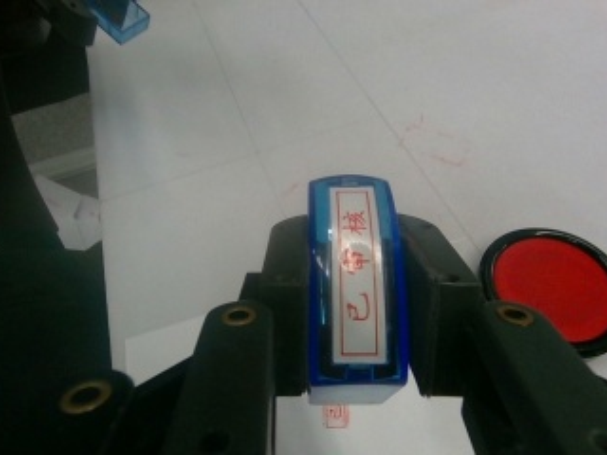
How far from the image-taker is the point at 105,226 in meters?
0.26

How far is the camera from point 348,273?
0.278 feet

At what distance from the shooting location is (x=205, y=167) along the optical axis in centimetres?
27.7

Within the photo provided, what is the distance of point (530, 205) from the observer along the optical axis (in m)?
0.24

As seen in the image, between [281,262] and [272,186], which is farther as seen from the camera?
[272,186]

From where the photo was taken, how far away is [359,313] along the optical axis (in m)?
0.08

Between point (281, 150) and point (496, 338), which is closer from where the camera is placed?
point (496, 338)

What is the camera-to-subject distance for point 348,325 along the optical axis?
82mm

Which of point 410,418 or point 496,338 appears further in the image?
point 410,418

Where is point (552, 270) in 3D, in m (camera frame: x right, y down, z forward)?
(0.124, 0.021, 0.200)

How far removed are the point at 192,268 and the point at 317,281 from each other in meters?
0.16

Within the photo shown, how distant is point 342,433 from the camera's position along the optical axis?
179 millimetres

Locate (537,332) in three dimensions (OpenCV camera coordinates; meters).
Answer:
(0.038, 0.017, 0.065)

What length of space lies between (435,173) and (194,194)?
15.3 cm

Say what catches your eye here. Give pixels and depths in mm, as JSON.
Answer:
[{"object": "blue rectangular stamp", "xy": [355, 285], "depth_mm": 84}]

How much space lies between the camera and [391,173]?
0.26 metres

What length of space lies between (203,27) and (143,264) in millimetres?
245

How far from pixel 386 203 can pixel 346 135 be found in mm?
202
